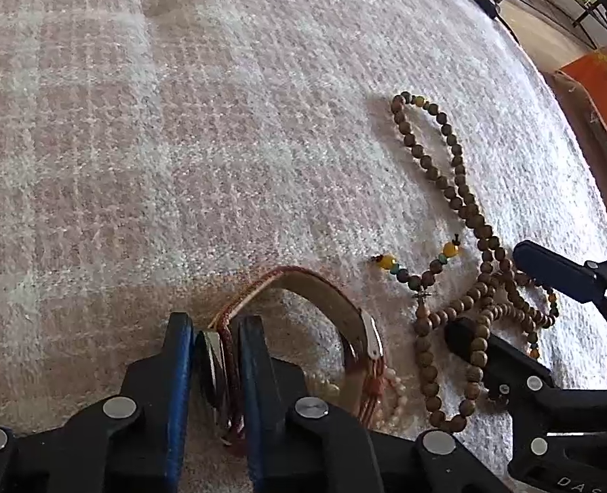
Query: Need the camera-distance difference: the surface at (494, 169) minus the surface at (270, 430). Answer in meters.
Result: 0.157 m
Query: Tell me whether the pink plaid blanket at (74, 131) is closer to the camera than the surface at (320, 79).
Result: yes
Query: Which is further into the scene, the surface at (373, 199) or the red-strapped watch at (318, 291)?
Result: the surface at (373, 199)
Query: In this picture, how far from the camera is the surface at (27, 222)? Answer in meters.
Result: 0.110 m
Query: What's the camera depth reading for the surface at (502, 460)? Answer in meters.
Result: 0.169 m
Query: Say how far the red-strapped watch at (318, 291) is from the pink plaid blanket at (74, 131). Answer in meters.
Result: 0.101 m
